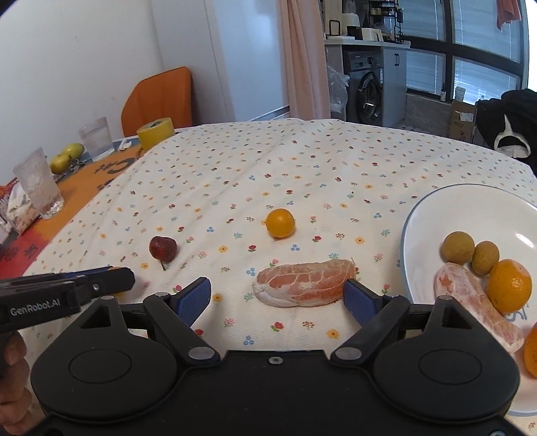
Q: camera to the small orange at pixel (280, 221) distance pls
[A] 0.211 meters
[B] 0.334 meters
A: A
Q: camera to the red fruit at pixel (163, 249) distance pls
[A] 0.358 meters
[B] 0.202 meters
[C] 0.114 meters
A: B
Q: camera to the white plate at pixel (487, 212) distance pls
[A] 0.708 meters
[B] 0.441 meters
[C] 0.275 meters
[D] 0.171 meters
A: D
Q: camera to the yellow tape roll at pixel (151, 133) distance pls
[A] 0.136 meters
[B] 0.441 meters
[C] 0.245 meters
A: B
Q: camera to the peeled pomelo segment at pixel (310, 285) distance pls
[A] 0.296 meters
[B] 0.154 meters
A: B
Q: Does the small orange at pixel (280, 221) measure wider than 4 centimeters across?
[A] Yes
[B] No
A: B
